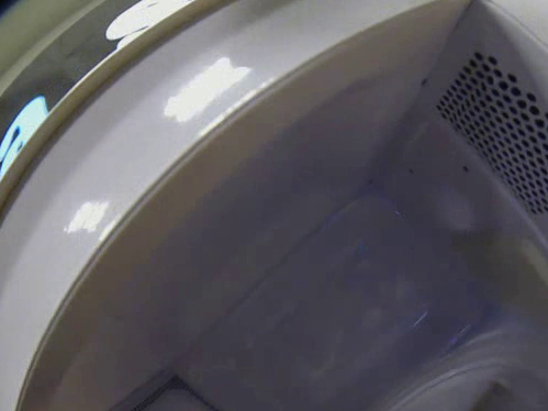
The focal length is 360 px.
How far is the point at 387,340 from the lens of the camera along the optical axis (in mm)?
238

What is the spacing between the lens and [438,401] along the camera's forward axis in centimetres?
19.2

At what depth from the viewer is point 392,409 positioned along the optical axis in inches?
8.80

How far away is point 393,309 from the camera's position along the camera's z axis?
0.238 m

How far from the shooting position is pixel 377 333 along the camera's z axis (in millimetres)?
240

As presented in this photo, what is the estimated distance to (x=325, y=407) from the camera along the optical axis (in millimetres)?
244

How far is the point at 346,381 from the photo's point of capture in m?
0.243
